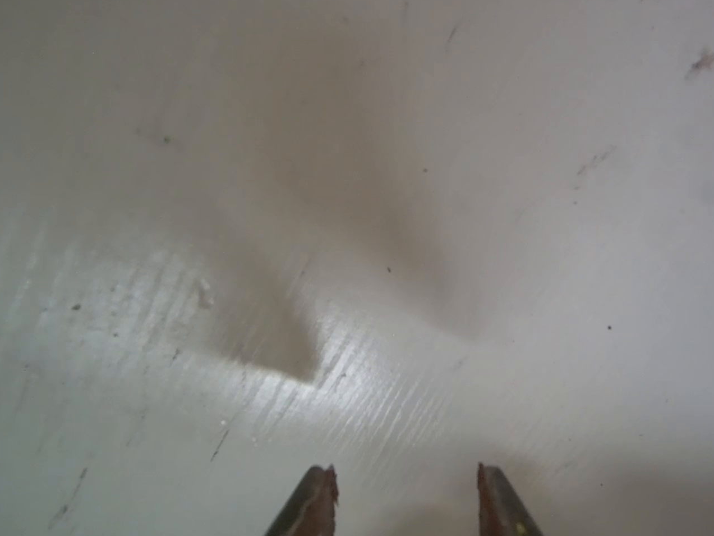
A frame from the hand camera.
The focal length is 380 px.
Operator: Less than 13 cm from the camera: is that where the point at (283, 159) is?
A) Yes
B) No
Robot: A
Operator: Find the depth of the point at (482, 106).
A) 9.0 cm
B) 13.5 cm
Robot: A
Operator: Give me the depth of the point at (414, 194).
A) 4.7 cm
B) 9.6 cm
Robot: B
Operator: does the point at (24, 42) sit further than 3 cm away from the lens
A) No
B) Yes
Robot: B
